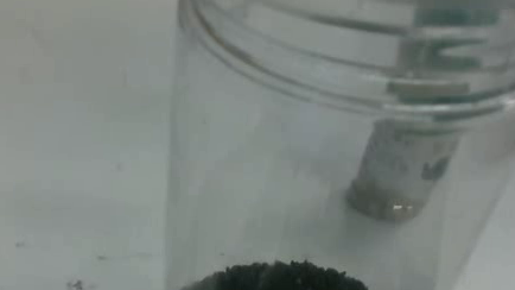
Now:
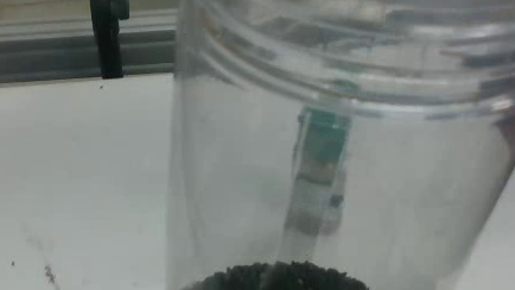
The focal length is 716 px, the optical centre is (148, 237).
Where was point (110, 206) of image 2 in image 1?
[74, 133]
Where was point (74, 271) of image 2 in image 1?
[4, 225]
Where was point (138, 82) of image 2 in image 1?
out of view
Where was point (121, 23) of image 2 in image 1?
out of view
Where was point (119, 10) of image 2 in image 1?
out of view
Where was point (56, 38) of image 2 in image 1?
out of view
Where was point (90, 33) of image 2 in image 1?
out of view
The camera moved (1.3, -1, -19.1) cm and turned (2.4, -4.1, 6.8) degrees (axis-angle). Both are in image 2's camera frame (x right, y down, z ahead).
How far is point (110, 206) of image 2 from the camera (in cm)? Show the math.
In image 1: (74, 133)
Lens distortion: small
Without the rotation = (74, 133) rotated by (-2.4, 4.1, -6.8) degrees = (116, 170)
Disparity in y = 170 - 206 = -36 px
Pixels from centre = 170 - 237 = -67 px
Depth = (focal length · move down - pixels from centre · move ahead) / disparity = (716 · (-1) - (-67) · (-19.1)) / (-36) = (-716 - 1279.7) / (-36) = -1995.7 / (-36) = 55.4 cm
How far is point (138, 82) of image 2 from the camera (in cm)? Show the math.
In image 1: out of view, so can't triangulate
Depth ≈ 69.8 cm
